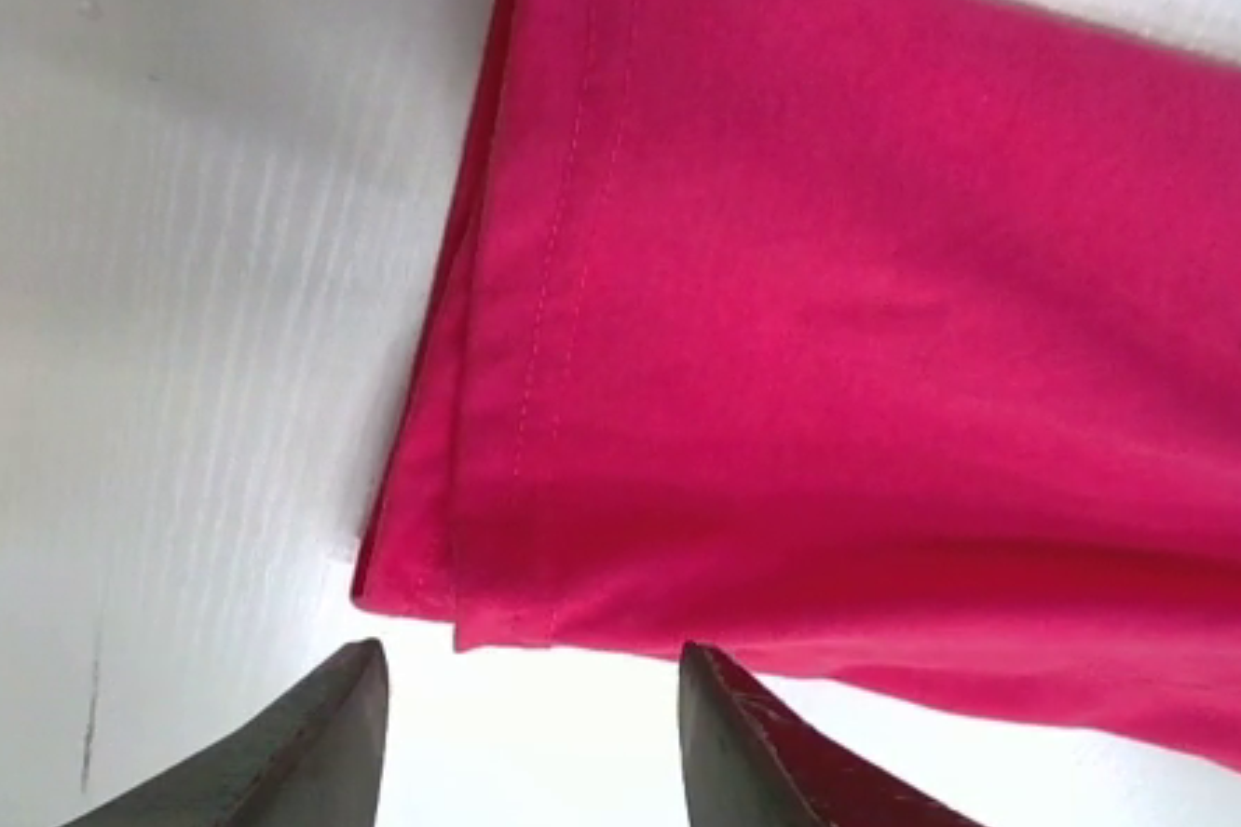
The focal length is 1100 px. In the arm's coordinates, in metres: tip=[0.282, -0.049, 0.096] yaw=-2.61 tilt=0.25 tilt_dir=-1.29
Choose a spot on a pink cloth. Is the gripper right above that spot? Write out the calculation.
Pink cloth: at (934, 345)
Where the gripper would land: (509, 406)
Gap right in the picture ~ 0.077 m
Gap up in the picture ~ 0.014 m
Picture right, in the arm's axes = (cos(yaw), sin(yaw)) = (cos(-2.61), sin(-2.61)) = (-0.862, -0.507)
Picture up, in the arm's axes = (-sin(yaw), cos(yaw)) = (0.507, -0.862)
Move = gap right * picture right + gap up * picture up = 0.077 * (-0.862, -0.507) + 0.014 * (0.507, -0.862) = (-0.059, -0.051) m
Target = tip + move = (0.282, -0.049) + (-0.059, -0.051) = (0.223, -0.100) m
Length of the move = sqrt((-0.059)**2 + (-0.051)**2) = 0.078 m
Lined up (within 0.02 m)? 0.078 >= 0.02, so no
